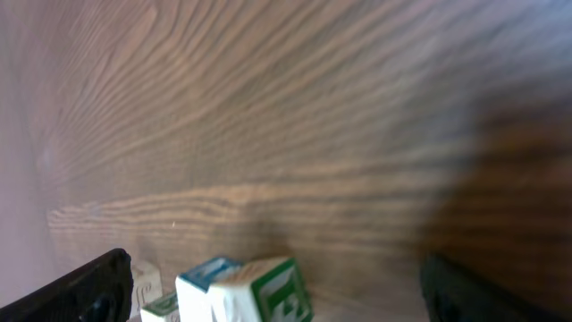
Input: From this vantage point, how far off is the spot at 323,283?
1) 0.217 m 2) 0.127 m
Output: 2
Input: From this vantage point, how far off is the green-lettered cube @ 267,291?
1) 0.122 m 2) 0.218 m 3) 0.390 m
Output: 1
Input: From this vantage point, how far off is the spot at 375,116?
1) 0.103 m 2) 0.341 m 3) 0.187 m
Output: 1
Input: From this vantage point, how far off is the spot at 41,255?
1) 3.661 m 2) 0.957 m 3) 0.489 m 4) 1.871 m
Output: 3
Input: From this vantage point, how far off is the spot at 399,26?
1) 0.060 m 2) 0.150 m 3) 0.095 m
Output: 3
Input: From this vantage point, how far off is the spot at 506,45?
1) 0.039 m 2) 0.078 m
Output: 2
